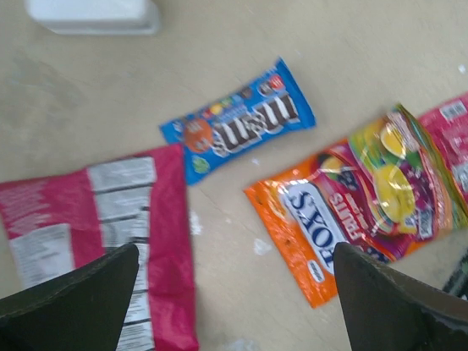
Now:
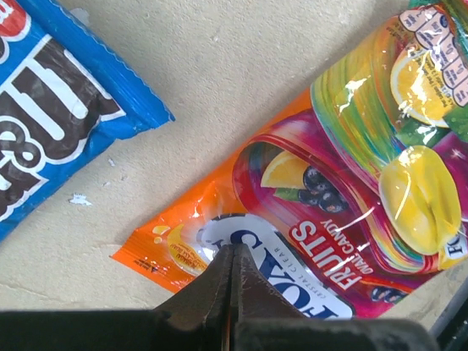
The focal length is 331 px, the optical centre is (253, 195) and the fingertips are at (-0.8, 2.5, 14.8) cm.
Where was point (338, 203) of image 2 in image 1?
[354, 184]
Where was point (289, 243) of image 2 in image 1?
[328, 204]
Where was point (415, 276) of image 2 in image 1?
[389, 237]
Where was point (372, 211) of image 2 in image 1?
[369, 191]
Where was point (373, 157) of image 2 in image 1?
[372, 165]
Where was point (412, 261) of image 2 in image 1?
[387, 224]
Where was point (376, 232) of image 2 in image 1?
[370, 202]
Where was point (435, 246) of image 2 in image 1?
[399, 218]
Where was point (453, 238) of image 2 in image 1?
[408, 216]
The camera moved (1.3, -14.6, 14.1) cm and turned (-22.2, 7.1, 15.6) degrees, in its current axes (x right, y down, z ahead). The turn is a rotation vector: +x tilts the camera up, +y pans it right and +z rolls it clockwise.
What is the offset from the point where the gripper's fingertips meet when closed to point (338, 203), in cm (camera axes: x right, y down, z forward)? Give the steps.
Match in image 1: (354, 184)
Lens distortion: small
Corrected for the turn = (354, 184) rotated by (22.2, -7.1, -15.6) degrees = (293, 26)
Parallax in y = 26 - 203 = -177 px
Pixels from centre = 26 - 195 = -169 px
Depth = (focal length * move down - pixels from centre * move ahead) / parallax = (331 * (-14.6) - (-169) * 14.1) / (-177) = (-4832.6 - (-2382.9)) / (-177) = -2449.7 / (-177) = 13.8 cm
Right of the camera = (x - centre x) * depth / focal length = (338 - 253) * 13.8 / 331 = 3.5 cm
Down from the camera = (y - centre y) * depth / focal length = (203 - 195) * 13.8 / 331 = 0.3 cm
From the fingertips = (right, down, depth) - fingertips = (3.5, 0.3, 13.8) - (-0.8, 2.5, 14.8) = (4.3, -2.2, -1.0) cm
Between the fingers? no
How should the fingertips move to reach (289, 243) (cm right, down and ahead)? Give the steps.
Match in image 1: (328, 204)
Lens distortion: small
Corrected for the turn = (328, 204) rotated by (22.2, -7.1, -15.6) degrees = (271, 56)
Parallax in y = 56 - 243 = -187 px
Pixels from centre = 56 - 195 = -139 px
Depth = (focal length * move down - pixels from centre * move ahead) / parallax = (331 * (-14.6) - (-139) * 14.1) / (-187) = (-4832.6 - (-1959.9)) / (-187) = -2872.7 / (-187) = 15.4 cm
Right of the camera = (x - centre x) * depth / focal length = (289 - 253) * 15.4 / 331 = 1.7 cm
Down from the camera = (y - centre y) * depth / focal length = (243 - 195) * 15.4 / 331 = 2.2 cm
From the fingertips = (right, down, depth) - fingertips = (1.7, 2.2, 15.4) - (-0.8, 2.5, 14.8) = (2.5, -0.3, 0.6) cm
Between the fingers? maybe
